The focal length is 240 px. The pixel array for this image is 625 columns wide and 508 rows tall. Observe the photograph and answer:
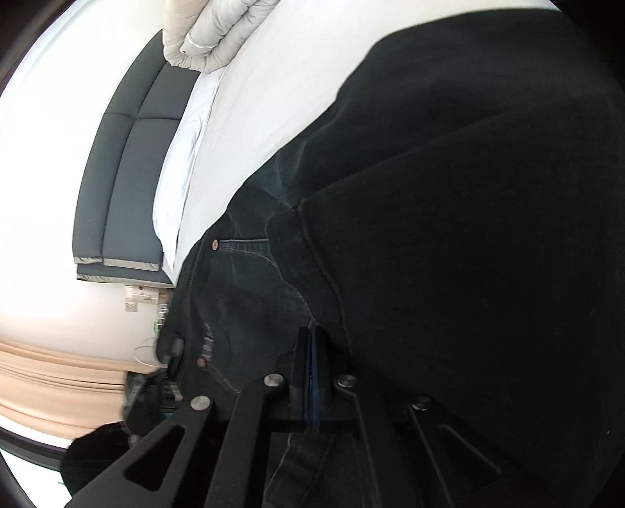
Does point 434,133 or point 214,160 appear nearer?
point 434,133

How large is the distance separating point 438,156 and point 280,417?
0.115 m

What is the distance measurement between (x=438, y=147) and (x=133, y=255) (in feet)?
4.493

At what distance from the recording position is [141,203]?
3.368 feet

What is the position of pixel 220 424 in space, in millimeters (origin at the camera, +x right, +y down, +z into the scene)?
(-32, 51, 64)

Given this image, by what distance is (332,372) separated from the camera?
0.303ft

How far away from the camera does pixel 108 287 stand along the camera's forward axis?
3.397 feet

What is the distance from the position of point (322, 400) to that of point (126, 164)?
1.543m

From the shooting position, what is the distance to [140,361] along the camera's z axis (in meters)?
1.166

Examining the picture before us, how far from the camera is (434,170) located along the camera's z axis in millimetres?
83

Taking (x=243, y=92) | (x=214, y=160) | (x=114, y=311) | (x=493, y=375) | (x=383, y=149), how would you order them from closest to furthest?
(x=493, y=375) → (x=383, y=149) → (x=243, y=92) → (x=214, y=160) → (x=114, y=311)

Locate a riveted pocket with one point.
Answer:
(242, 250)

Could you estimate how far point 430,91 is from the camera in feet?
0.272

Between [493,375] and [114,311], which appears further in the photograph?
[114,311]

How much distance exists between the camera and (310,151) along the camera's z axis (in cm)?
13.8

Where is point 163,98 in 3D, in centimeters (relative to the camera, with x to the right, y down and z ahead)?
(-94.1, -106.9, 98.6)

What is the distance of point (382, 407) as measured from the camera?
0.067 m

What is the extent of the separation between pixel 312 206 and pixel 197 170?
711 millimetres
